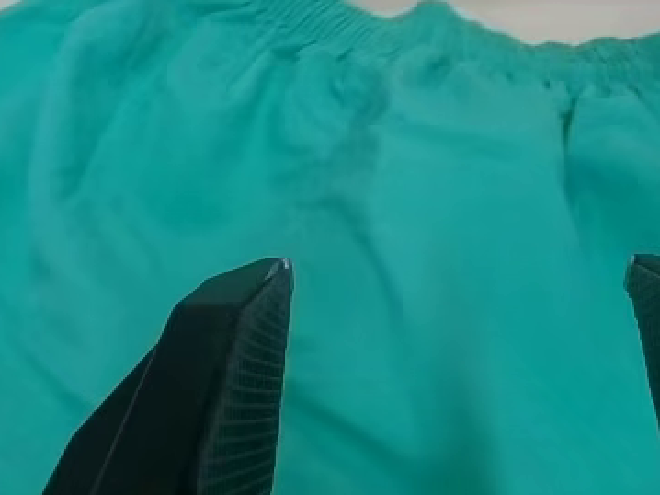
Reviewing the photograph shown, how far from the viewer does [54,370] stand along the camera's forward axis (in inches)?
7.40

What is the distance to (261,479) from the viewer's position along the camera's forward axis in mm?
85

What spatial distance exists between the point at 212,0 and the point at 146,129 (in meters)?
0.065

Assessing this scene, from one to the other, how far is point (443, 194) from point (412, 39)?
8.9cm

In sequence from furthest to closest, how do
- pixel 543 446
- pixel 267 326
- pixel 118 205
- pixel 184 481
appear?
1. pixel 118 205
2. pixel 543 446
3. pixel 267 326
4. pixel 184 481

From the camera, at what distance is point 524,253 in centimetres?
19.1

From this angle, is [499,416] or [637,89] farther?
[637,89]

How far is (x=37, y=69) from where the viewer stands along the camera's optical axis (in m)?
0.264

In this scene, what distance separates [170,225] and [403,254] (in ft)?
0.235

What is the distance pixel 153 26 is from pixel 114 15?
1.3 cm

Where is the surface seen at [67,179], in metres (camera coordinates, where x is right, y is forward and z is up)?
(-0.079, 0.230, 0.021)

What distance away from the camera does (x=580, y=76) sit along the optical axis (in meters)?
0.260

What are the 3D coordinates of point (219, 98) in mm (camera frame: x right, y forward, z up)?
(-37, 253, 51)

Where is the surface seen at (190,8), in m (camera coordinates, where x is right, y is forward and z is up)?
(-0.052, 0.276, 0.090)

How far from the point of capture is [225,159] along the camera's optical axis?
23.9 centimetres

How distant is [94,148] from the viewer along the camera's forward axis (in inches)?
9.42

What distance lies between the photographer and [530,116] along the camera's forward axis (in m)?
0.231

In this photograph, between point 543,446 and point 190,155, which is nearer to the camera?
point 543,446

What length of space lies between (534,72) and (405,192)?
8.9cm

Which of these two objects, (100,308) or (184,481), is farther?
(100,308)

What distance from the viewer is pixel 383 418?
0.167m

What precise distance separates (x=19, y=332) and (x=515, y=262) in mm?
130

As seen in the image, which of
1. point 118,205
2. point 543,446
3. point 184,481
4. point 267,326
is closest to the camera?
point 184,481
